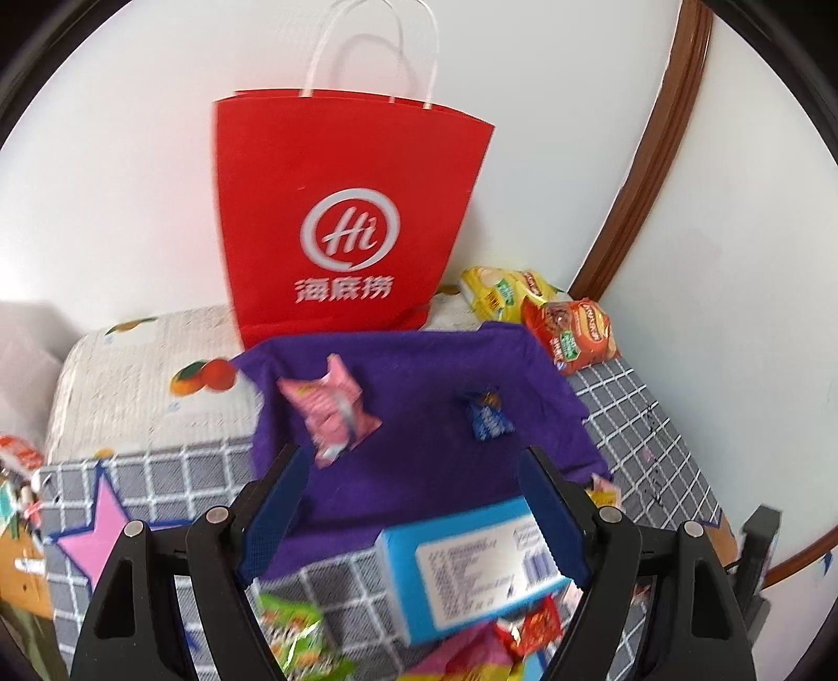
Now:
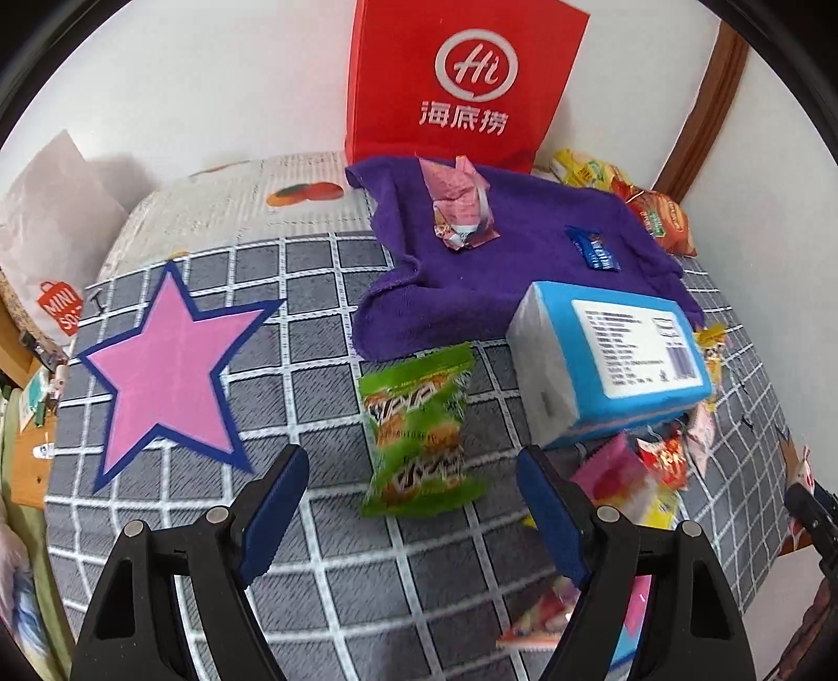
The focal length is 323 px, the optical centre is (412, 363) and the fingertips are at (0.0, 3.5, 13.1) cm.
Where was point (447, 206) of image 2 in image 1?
[316, 426]
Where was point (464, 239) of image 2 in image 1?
[336, 455]
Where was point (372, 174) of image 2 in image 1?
[253, 371]
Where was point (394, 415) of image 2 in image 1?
[276, 643]
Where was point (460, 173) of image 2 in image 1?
[324, 396]
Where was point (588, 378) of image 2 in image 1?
[420, 617]
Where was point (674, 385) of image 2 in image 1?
[521, 595]
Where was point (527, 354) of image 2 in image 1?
[384, 578]
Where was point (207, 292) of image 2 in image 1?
[134, 502]
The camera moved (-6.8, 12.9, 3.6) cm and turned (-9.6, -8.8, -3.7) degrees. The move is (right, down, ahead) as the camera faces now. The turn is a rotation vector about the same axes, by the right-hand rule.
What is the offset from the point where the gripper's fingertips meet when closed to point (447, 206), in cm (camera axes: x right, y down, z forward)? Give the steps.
In image 1: (316, 426)
Lens distortion: too large to triangulate
Estimated depth ~ 23.3 cm
Right of the camera ~ 2.7 cm
Down from the camera ~ -12.5 cm
Offset = (right, down, depth) - fingertips = (2.7, -12.5, 23.3) - (0.0, 3.5, 13.1) = (2.7, -16.0, 10.2) cm
Would the fingertips close on that exact spot? no
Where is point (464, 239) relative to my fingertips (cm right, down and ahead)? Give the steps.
In image 1: (336, 455)
Lens distortion: too large to triangulate
Estimated depth ~ 24.3 cm
Right of the camera ~ 4.1 cm
Down from the camera ~ -10.0 cm
Offset = (right, down, depth) - fingertips = (4.1, -10.0, 24.3) - (0.0, 3.5, 13.1) = (4.1, -13.5, 11.2) cm
Would the fingertips close on that exact spot? no
